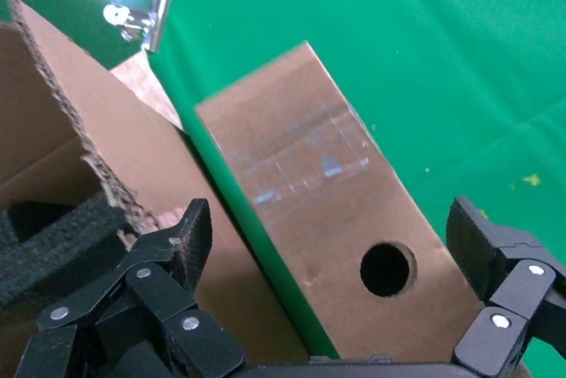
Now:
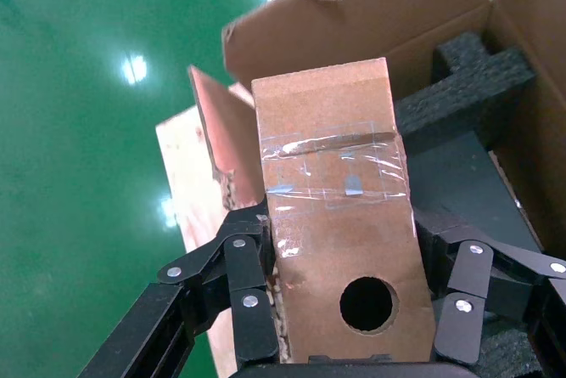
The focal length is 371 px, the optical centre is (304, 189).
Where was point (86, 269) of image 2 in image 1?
out of view
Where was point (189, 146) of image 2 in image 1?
out of view
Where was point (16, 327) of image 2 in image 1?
out of view
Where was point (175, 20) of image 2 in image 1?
out of view
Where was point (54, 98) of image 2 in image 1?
out of view
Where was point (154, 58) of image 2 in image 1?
out of view
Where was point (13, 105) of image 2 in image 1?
out of view
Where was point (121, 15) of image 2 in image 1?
out of view
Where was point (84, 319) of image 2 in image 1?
out of view
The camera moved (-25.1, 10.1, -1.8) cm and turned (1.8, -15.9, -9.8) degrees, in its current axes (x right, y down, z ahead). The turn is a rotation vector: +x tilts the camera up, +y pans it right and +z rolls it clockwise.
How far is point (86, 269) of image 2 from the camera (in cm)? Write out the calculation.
In image 1: out of view, so can't triangulate
Estimated depth ≈ 54.7 cm
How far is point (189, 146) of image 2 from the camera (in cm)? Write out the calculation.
In image 1: out of view, so can't triangulate
Estimated depth ≈ 51.9 cm
